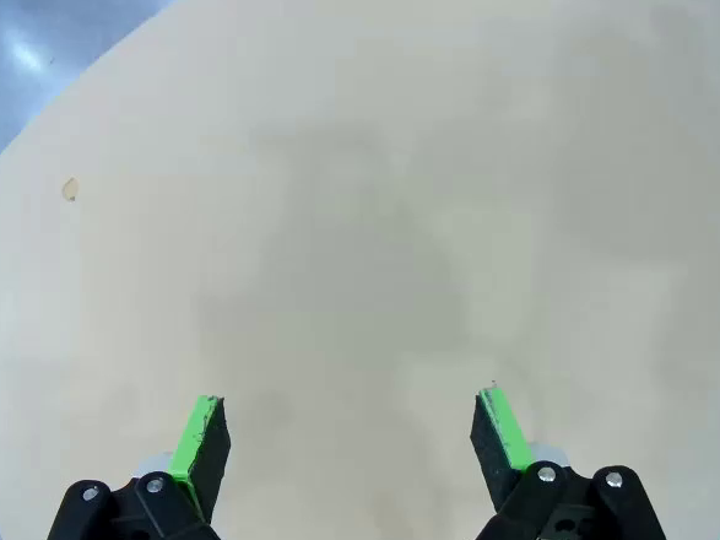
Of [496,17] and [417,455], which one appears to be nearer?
[417,455]

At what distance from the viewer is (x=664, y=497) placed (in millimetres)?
219

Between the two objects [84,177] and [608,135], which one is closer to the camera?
[608,135]

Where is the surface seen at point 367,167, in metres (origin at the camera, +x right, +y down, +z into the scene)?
(0.005, -0.063, 0.268)

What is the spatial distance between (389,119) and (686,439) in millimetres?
291

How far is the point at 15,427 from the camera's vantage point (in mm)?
265

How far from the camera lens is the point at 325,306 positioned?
10.15 inches

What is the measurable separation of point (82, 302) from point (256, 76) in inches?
7.93

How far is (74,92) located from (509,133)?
34.7 cm

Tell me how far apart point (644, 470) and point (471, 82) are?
0.278 meters

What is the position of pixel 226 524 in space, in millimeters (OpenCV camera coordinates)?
(-85, 162, 243)

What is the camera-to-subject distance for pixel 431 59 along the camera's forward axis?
276 millimetres

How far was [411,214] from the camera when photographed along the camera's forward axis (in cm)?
26.1

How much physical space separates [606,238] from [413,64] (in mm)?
169

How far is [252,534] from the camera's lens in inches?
9.49

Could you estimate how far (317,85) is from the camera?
0.918 feet

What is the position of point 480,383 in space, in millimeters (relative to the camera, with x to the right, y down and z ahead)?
(69, 65, 244)

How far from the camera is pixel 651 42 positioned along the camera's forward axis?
0.872ft

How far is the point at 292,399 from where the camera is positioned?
0.252 meters

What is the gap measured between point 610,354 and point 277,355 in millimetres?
202

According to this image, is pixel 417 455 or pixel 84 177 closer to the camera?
pixel 417 455
